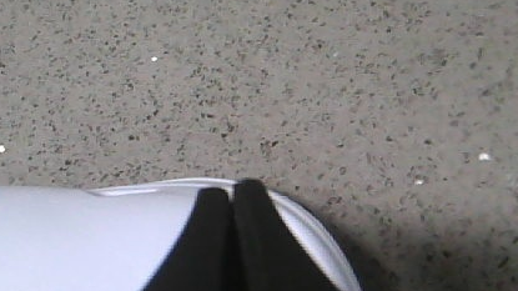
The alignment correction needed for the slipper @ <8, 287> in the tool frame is 7.0 centimeters to the left and 6.2 centimeters down.
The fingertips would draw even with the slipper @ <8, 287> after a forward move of 5.7 centimeters.
